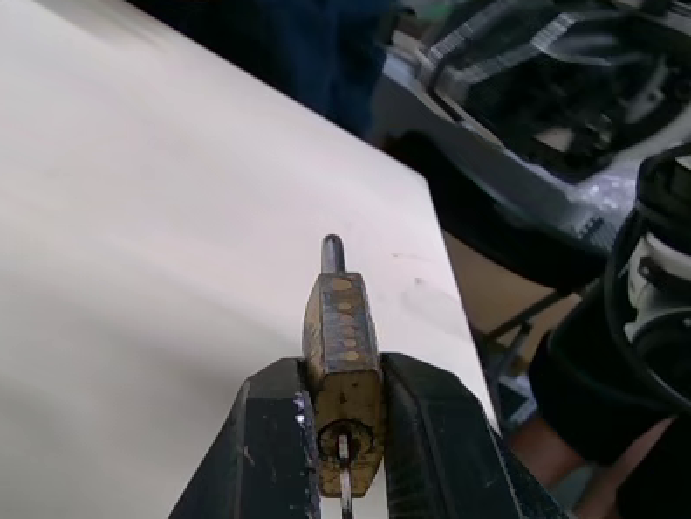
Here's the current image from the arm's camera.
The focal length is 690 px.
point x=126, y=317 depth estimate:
28.4 centimeters
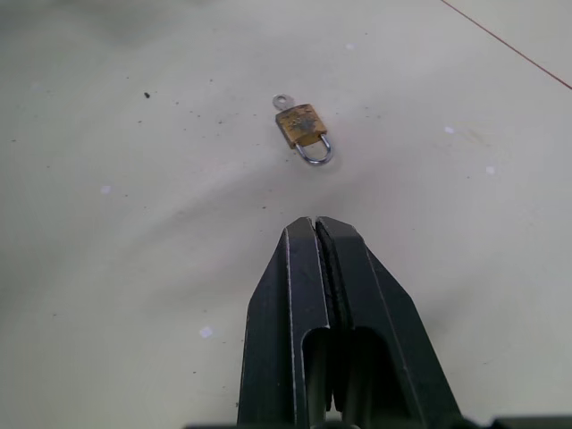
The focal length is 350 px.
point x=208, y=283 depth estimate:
17.0 centimeters
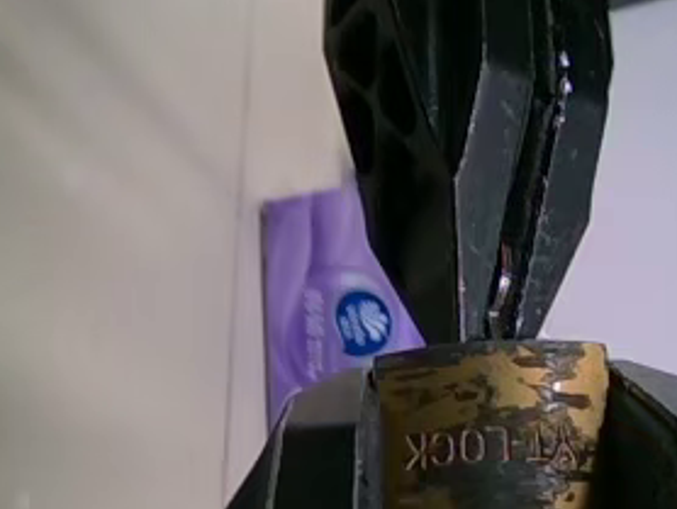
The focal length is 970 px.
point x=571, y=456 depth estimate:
8.7 centimeters
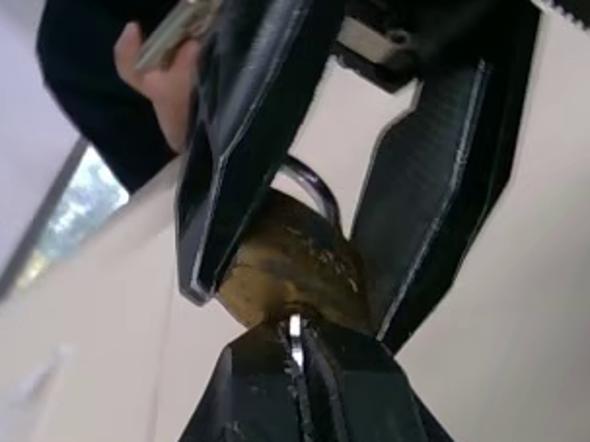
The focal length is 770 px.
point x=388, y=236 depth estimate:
12.4 centimeters
